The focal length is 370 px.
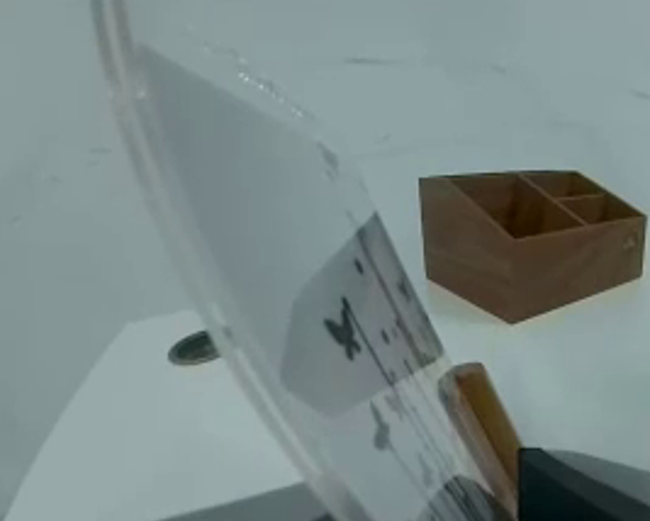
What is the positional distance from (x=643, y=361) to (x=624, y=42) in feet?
3.051

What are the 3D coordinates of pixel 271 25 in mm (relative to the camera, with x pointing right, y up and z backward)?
(-109, 368, -571)

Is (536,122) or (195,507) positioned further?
(536,122)

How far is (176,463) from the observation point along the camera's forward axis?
0.205 m

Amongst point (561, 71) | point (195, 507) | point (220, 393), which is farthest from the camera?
point (561, 71)

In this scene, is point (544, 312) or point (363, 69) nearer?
point (544, 312)

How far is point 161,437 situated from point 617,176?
99.9cm

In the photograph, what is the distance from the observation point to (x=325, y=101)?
0.607 meters

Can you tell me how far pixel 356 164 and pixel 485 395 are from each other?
564mm

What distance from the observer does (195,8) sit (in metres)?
0.554

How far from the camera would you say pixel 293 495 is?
0.543 feet

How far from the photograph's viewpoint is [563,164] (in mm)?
683

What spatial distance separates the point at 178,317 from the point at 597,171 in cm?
88.2

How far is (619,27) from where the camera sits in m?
0.622

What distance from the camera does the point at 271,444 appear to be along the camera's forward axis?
0.674 feet

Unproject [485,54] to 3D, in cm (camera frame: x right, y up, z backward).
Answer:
(27.7, 40.8, -61.5)

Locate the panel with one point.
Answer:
[286, 315]

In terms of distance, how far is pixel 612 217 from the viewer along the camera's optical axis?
318mm
